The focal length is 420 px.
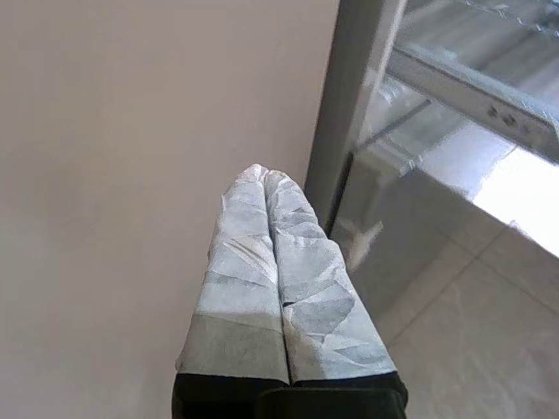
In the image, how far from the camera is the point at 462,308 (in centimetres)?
127.5

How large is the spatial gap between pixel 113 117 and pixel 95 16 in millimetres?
65

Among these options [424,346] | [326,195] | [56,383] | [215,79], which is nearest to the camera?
[215,79]

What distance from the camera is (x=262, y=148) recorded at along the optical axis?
42.6 centimetres

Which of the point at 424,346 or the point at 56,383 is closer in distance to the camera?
the point at 56,383

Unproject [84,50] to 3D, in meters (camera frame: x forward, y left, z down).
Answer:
(0.225, 0.109, -0.089)

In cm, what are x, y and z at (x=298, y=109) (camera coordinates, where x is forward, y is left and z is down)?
(43.4, -1.7, -10.1)

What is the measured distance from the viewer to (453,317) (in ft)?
4.114

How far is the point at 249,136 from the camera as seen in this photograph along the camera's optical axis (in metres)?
0.395

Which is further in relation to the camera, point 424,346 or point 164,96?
point 424,346

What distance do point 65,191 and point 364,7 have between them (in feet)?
1.030

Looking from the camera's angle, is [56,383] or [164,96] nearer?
[164,96]

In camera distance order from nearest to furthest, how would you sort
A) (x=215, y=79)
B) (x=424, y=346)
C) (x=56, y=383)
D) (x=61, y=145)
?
(x=61, y=145) < (x=215, y=79) < (x=56, y=383) < (x=424, y=346)

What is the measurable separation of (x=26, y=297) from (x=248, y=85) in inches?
9.46

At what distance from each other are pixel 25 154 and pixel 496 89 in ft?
1.431

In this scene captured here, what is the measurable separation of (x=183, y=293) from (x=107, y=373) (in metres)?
0.123

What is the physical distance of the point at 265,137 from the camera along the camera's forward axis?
1.374ft

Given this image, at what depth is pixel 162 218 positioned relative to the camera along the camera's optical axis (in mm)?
369

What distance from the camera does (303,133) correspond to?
474mm

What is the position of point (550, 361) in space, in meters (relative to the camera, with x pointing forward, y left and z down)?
(1.198, -0.693, 0.392)

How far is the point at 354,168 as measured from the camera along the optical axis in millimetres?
541

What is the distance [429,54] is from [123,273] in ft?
1.314

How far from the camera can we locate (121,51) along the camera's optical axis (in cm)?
24.2
